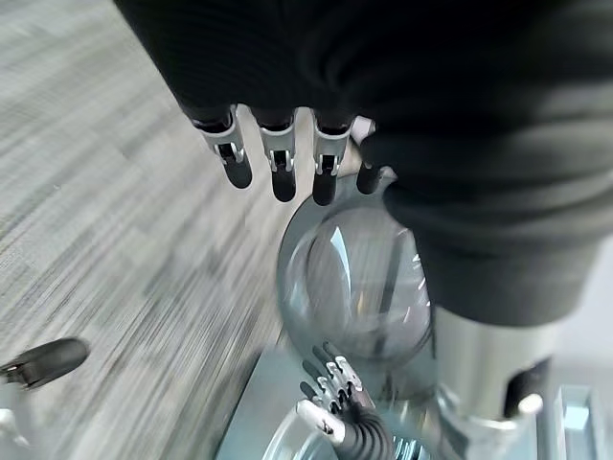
pixel 65,171 z-depth ... 59.9 cm.
distance camera to pixel 324,78 ... 5.7 cm.
pixel 41,370 or pixel 576,228 in front ... Pixel 576,228.
pixel 150,339 distance from lens ... 64.3 cm.
Euclidean distance pixel 41,370 to pixel 199,151 ... 58.9 cm.
closer to camera (pixel 199,151 vs pixel 577,299) ... Pixel 577,299.
measured distance pixel 577,299 to pixel 576,228 ... 1.9 cm.
pixel 150,339 to pixel 65,171 straight line ... 38.2 cm.
